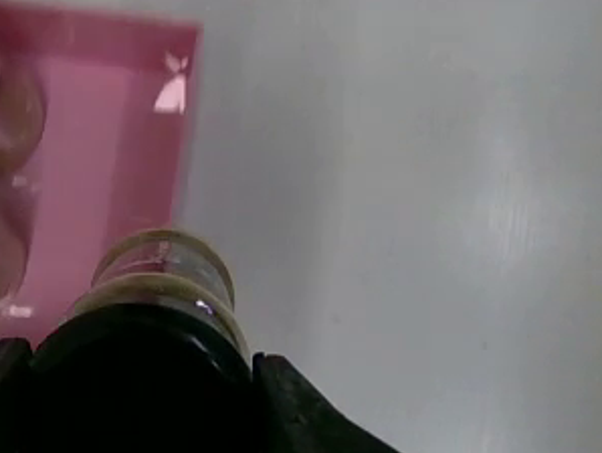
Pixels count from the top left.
**Question:** Estimate the distance between the camera and the spot at (124, 118). Answer in cm. Number only.
**Answer:** 42.2

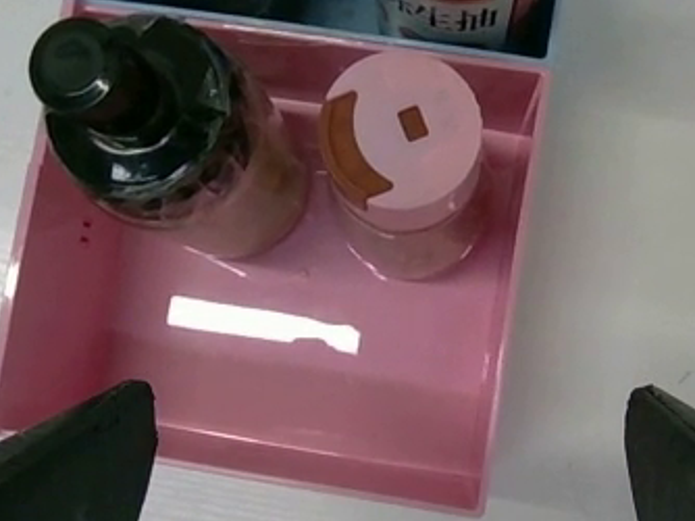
**Question:** Estimate the distance between the camera and the spot at (681, 55). Answer in cm. Number only.
**Answer:** 33.8

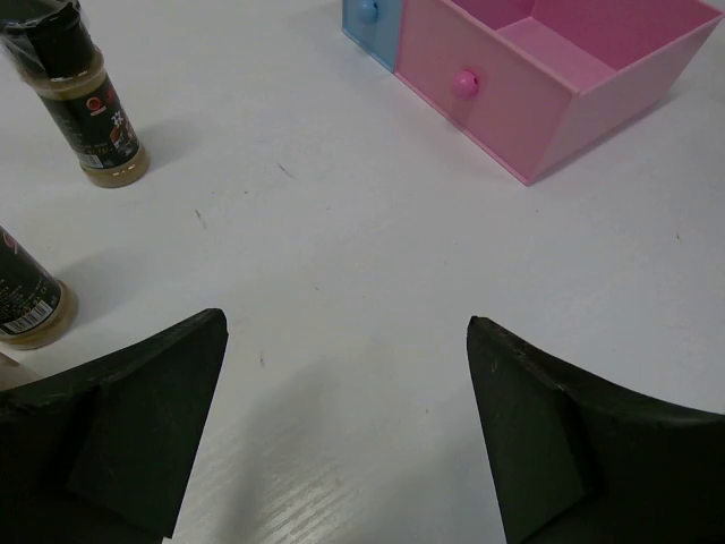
**Question:** Estimate the distance between the camera and the spot at (309, 287). Answer in cm. Number only.
**Answer:** 25.2

